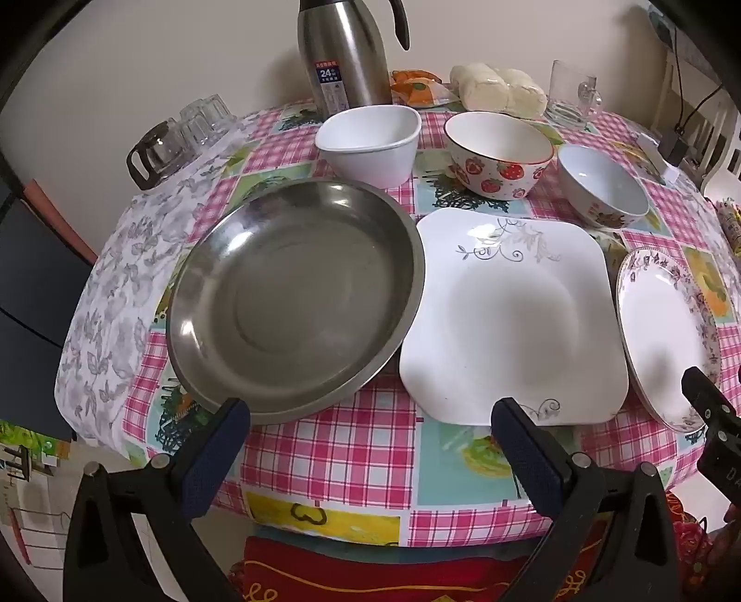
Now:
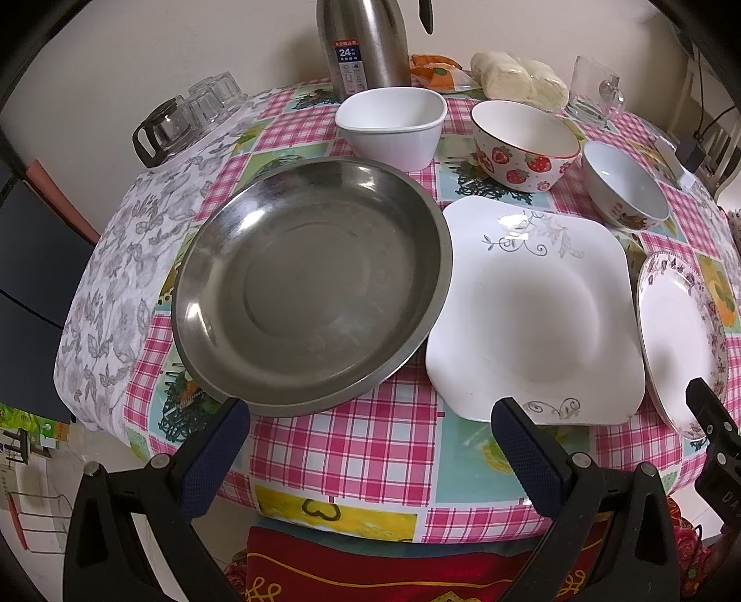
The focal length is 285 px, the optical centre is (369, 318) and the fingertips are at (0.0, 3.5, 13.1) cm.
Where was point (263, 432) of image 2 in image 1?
[252, 441]
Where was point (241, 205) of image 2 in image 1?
[229, 227]
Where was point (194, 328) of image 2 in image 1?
[187, 344]
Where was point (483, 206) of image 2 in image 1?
[456, 217]
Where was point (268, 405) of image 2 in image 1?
[257, 413]
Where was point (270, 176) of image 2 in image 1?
[256, 198]
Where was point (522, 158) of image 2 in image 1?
[494, 167]
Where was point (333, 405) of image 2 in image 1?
[314, 413]
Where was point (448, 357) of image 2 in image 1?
[426, 365]
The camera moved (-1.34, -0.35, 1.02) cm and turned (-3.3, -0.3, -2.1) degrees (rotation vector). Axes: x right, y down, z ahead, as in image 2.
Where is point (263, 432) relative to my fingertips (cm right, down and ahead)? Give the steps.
In image 1: (252, 441)
Lens distortion: too large to triangulate
Depth ~ 17.6 cm
Right of the camera ~ -7.4 cm
Down from the camera ~ 7.9 cm
Offset = (right, down, depth) - fingertips = (-7.4, 7.9, 17.6) - (0.0, 3.5, 13.1) = (-7.4, 4.4, 4.5) cm
Between the fingers? no
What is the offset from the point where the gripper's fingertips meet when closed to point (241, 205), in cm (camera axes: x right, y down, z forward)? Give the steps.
In image 1: (229, 227)
Lens distortion: too large to triangulate
Depth ~ 24.4 cm
Right of the camera ~ -12.6 cm
Down from the camera ~ -11.1 cm
Offset = (right, down, depth) - fingertips = (-12.6, -11.1, 24.4) - (0.0, 3.5, 13.1) = (-12.6, -14.6, 11.3) cm
Between the fingers? no
